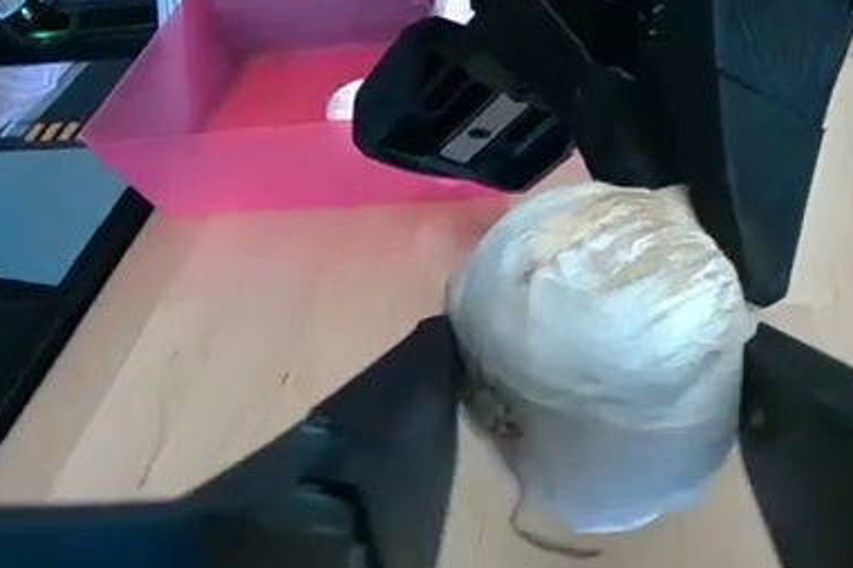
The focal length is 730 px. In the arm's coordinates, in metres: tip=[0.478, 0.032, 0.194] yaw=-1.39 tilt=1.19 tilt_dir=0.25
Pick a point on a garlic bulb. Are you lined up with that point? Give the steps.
Garlic bulb: pixel (596, 309)
Spot straight below the gripper: (592, 355)
Gap right in the image ≈ 0.002 m
Gap up in the image ≈ -0.002 m
Image right, in the arm's axes = (cos(yaw), sin(yaw)) = (cos(-1.39), sin(-1.39)) = (0.180, -0.984)
Image up, in the arm's axes = (-sin(yaw), cos(yaw)) = (0.984, 0.180)
Move = gap right × image right + gap up × image up = 0.002 × (0.180, -0.984) + (-0.002) × (0.984, 0.180) = (-0.002, -0.002) m
New position = tip + move = (0.478, 0.032) + (-0.002, -0.002) = (0.476, 0.030) m
Length of the move = √((-0.002)² + (-0.002)²) = 0.003 m
Lined up (within 0.02 m)? 0.003 < 0.02, so yes
